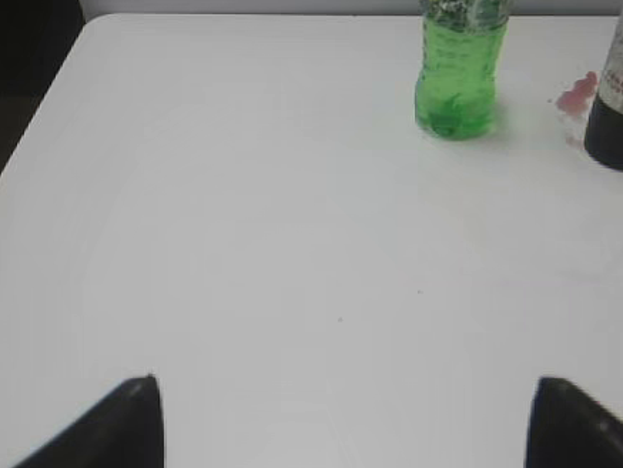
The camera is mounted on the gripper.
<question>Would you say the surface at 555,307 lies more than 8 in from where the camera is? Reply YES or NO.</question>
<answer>YES</answer>
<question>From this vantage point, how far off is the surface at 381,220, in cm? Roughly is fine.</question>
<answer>47 cm</answer>
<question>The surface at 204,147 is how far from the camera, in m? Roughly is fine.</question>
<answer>0.54 m</answer>
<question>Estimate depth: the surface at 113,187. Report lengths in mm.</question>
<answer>509 mm</answer>
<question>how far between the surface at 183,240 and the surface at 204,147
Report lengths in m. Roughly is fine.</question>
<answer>0.10 m</answer>
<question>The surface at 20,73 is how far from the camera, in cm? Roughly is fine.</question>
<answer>105 cm</answer>
